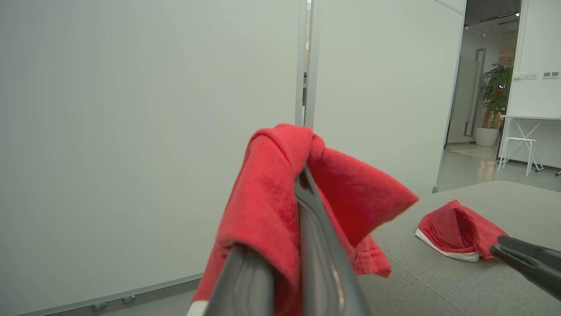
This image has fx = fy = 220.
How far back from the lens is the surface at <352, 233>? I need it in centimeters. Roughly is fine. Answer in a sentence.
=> The depth of the surface at <352, 233> is 10 centimeters.
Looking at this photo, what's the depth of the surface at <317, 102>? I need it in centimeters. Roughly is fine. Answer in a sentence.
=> Measured from the camera, the surface at <317, 102> is 84 centimeters away.
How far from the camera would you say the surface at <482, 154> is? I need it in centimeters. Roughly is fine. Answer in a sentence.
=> In camera coordinates, the surface at <482, 154> has a depth of 370 centimeters.
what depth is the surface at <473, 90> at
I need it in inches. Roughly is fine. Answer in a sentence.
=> From where the picture was taken, the surface at <473, 90> is about 157 inches away.
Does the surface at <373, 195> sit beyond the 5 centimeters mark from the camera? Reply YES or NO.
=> YES
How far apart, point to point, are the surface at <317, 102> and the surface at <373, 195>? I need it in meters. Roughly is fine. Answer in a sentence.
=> The actual distance between the surface at <317, 102> and the surface at <373, 195> is close to 0.78 meters.
